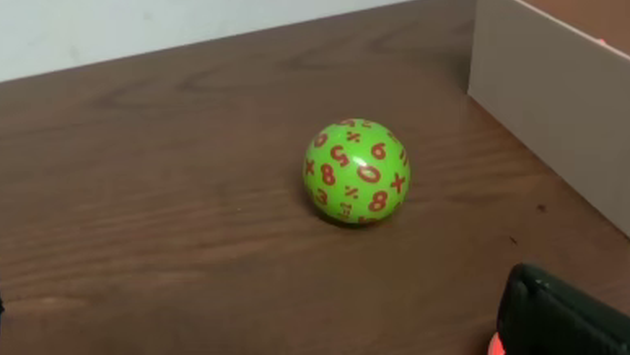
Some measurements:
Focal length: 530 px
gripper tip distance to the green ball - 0.225 m
